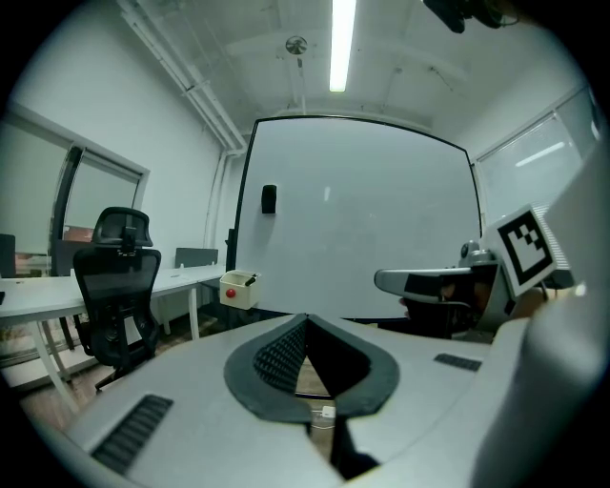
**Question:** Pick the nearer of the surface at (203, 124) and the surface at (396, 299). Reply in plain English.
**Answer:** The surface at (396, 299) is nearer the lens.

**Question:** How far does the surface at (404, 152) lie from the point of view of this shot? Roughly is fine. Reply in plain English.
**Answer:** The camera is 50 centimeters from the surface at (404, 152).

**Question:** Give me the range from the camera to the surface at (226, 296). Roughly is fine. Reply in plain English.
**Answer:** I'd estimate 43 centimeters.

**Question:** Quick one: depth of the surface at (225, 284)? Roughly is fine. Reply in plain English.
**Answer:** 44 centimeters from the camera.

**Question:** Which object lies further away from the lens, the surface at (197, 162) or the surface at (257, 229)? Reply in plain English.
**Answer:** My answer is the surface at (197, 162).

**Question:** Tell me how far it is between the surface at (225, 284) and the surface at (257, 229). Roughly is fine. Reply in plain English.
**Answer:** They're about 23 centimeters apart.

